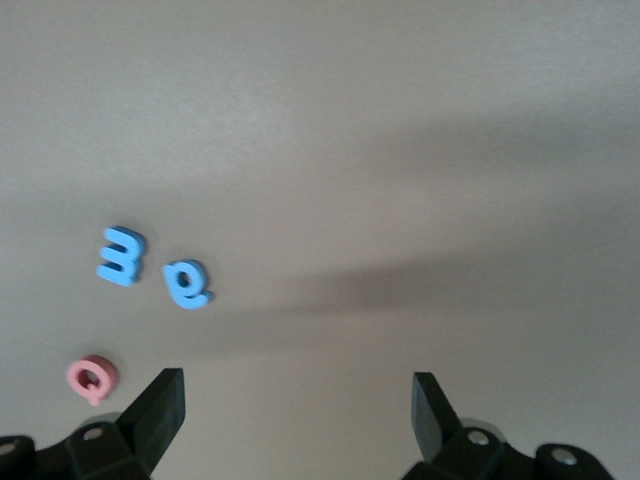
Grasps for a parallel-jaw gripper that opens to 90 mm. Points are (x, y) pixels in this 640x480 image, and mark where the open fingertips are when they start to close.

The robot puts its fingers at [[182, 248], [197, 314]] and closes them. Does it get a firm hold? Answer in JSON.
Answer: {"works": true}

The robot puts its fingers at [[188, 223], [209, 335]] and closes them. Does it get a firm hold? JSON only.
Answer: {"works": true}

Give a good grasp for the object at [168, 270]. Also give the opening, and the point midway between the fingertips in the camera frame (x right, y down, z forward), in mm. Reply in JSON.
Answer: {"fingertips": [[159, 289], [222, 274]], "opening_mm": 47, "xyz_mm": [-89, 25, 259]}

